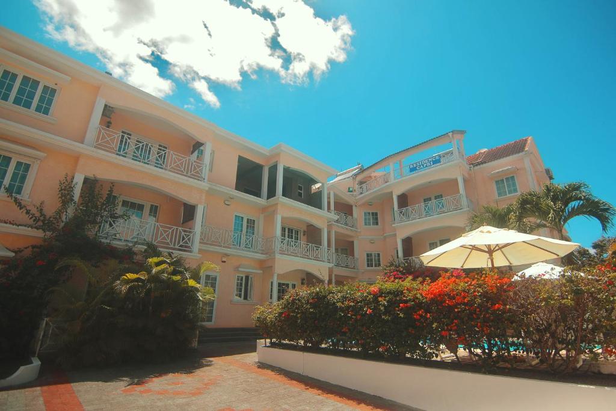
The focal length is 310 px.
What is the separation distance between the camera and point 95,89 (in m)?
12.7

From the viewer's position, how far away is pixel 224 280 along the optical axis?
49.3 ft

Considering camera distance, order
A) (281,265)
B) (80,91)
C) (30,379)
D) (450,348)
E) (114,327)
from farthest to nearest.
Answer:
(281,265)
(80,91)
(114,327)
(30,379)
(450,348)

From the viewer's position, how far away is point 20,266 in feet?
27.4

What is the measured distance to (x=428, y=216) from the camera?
63.3 feet

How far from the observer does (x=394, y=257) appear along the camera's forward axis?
22016 millimetres

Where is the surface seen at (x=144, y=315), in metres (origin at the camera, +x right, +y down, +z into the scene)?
(-4.48, 2.99, 8.36)

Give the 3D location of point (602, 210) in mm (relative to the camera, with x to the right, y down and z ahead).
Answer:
(10515, 193, 10914)

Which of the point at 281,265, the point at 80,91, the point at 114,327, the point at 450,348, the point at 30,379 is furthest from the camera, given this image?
the point at 281,265

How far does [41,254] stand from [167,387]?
6.10m

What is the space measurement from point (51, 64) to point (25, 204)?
5.58 metres

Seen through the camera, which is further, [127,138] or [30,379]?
[127,138]

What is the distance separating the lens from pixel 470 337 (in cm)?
479

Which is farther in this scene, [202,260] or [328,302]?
[202,260]

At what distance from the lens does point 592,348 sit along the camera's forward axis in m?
4.13

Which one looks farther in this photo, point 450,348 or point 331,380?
point 331,380

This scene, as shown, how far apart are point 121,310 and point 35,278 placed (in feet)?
8.48

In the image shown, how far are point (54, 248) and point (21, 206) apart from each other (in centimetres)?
208

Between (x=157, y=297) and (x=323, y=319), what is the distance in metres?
4.79

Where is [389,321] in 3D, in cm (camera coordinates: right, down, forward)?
(154, 219, 577)

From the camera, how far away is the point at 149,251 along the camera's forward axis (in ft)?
34.3

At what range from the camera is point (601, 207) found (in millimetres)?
10922

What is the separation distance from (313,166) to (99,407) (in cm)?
1641
